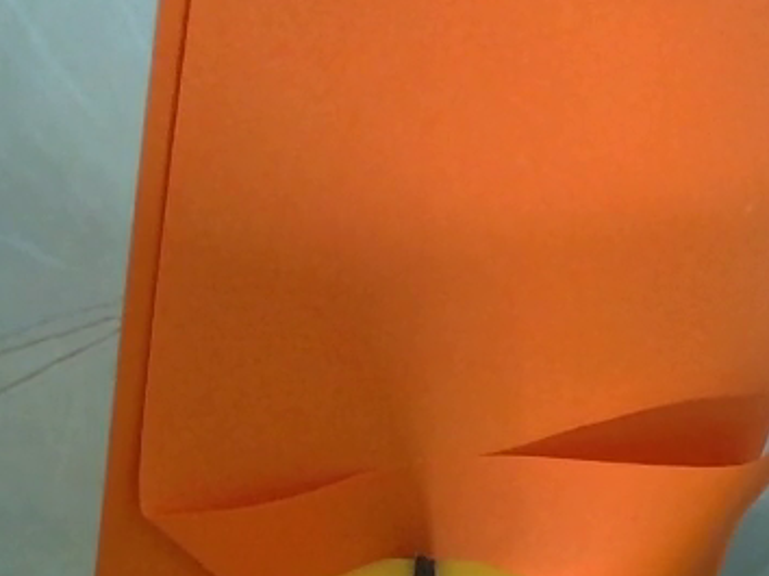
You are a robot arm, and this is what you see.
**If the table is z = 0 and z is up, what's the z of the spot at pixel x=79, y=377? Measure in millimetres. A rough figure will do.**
About 0 mm.

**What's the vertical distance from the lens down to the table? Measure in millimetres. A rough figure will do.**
About 60 mm.

